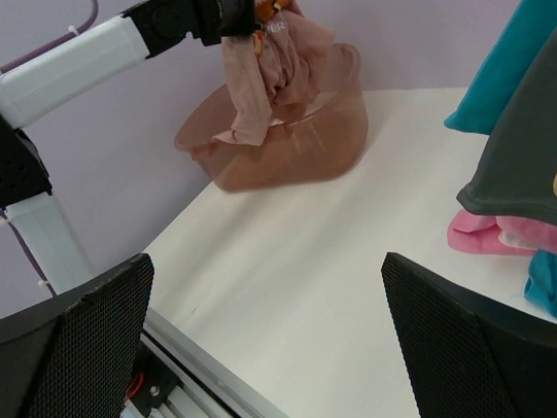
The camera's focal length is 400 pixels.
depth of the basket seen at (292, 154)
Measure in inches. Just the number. 29.6
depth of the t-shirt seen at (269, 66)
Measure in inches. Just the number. 24.8
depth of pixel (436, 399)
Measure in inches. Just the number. 4.1
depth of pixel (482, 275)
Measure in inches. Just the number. 20.1
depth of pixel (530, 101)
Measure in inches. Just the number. 11.6
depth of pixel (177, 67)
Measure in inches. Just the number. 36.5
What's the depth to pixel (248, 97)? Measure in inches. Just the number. 24.6
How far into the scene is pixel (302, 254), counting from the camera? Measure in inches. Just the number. 26.7
